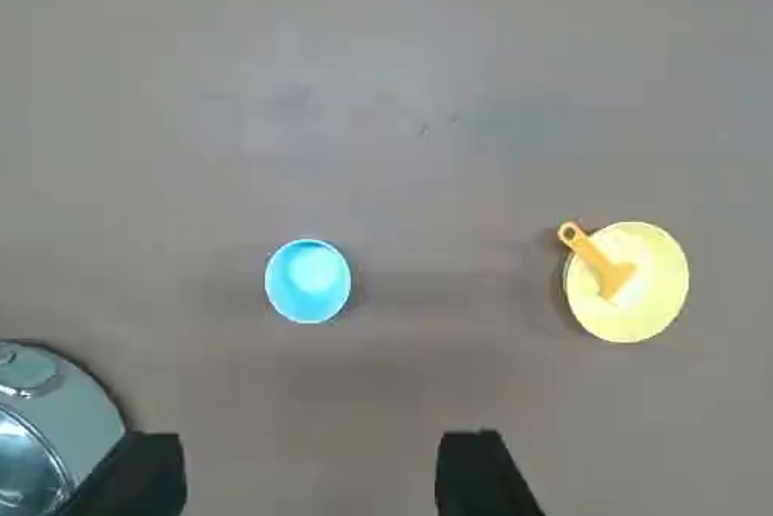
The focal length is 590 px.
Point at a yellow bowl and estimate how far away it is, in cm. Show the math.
Location: (646, 305)
Edges: (583, 326), (672, 237)
Span in pixels = sqrt((672 - 583)^2 + (326 - 237)^2) = 126 px
True span ≈ 11.9 cm
Distance from the camera = focal length * true span / span in pixels = 590 * 11.9 / 126 = 55.7 cm
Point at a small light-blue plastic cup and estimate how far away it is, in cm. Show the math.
Location: (306, 274)
Edges: (308, 239), (308, 323)
Span in pixels = 323 - 239 = 84 px
True span ≈ 8.4 cm
Distance from the camera = focal length * true span / span in pixels = 590 * 8.4 / 84 = 59.0 cm
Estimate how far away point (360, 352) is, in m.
0.62
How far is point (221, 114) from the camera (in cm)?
58.9
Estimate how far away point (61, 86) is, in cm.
58.5
